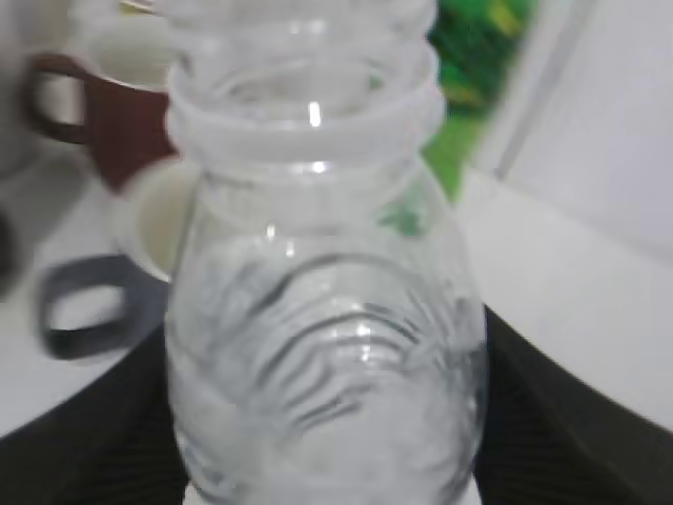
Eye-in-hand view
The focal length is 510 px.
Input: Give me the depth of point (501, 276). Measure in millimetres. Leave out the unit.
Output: 318
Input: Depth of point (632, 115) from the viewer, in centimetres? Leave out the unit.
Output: 32.8
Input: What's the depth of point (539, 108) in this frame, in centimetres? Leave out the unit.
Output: 36.0
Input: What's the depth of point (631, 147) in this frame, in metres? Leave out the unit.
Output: 0.337
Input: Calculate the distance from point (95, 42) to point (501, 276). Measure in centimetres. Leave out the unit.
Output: 26.6
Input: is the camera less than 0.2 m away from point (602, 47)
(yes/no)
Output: no
